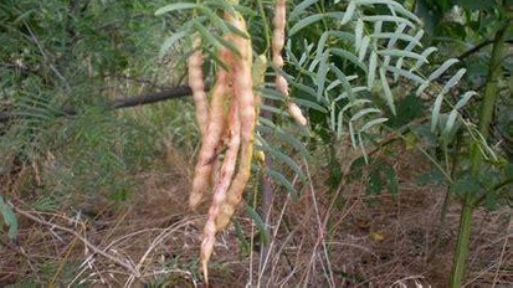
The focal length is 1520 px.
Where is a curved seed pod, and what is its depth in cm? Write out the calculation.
Pixel: (246, 128)
Edges: (224, 227), (244, 21)
Apparent span = √((244 − 224)² + (227 − 21)²) = 207 px
Real span ≈ 12.0 cm
Distance = focal length × real span ÷ apparent span = 1520 × 12.0 ÷ 207 = 88.1 cm
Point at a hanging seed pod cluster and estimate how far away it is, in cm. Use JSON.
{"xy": [232, 116], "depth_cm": 87.9}
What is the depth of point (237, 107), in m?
0.878
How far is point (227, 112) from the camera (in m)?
0.885
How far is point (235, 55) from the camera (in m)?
0.888
